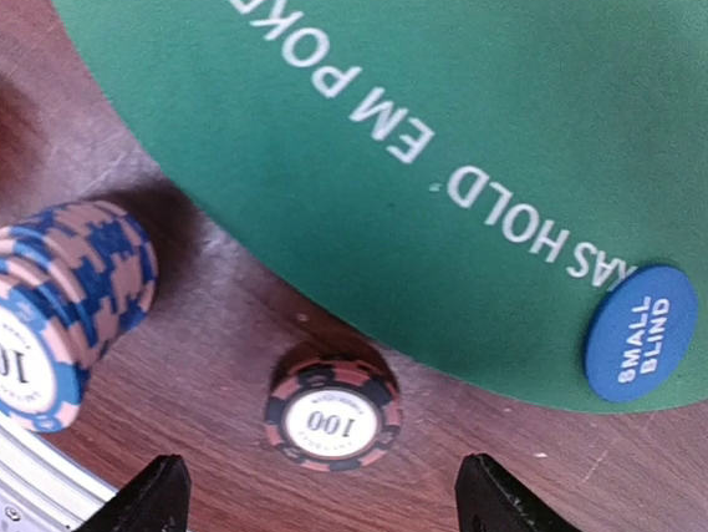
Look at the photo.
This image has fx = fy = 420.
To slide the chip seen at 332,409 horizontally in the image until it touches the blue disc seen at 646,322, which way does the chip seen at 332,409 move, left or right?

right

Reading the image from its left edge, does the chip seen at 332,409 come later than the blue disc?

no

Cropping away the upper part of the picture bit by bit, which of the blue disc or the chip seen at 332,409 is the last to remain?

the chip

